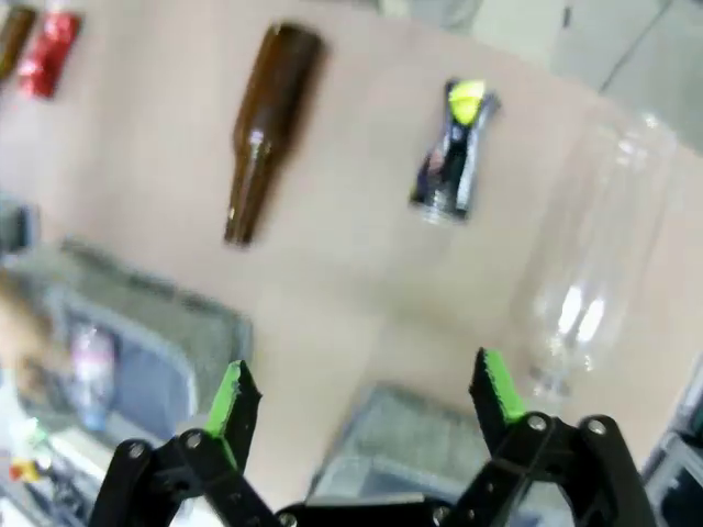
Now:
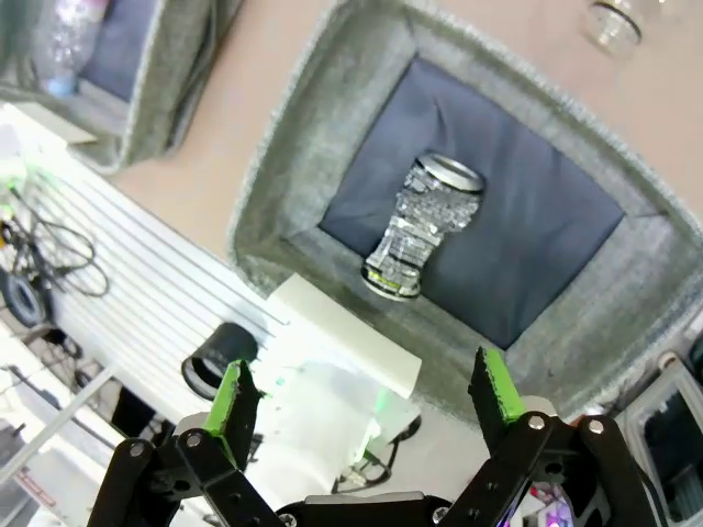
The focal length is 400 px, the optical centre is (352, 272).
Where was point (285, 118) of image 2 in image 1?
hidden
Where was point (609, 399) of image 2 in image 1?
hidden
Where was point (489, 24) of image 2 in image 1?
[446, 376]
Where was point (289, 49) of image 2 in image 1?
[291, 409]
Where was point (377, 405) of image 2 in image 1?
out of view
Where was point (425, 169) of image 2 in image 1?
hidden
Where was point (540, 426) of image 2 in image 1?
on the gripper
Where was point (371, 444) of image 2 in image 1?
out of view
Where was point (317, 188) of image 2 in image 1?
hidden
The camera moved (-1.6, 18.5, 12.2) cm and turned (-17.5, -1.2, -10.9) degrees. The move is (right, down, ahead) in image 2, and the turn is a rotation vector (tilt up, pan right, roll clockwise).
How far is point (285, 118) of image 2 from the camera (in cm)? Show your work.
Match in image 1: hidden, so can't triangulate
Depth by eye ~ 22.9 cm
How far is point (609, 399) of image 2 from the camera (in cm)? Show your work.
Match in image 1: hidden, so can't triangulate
Depth by eye ~ 119.1 cm
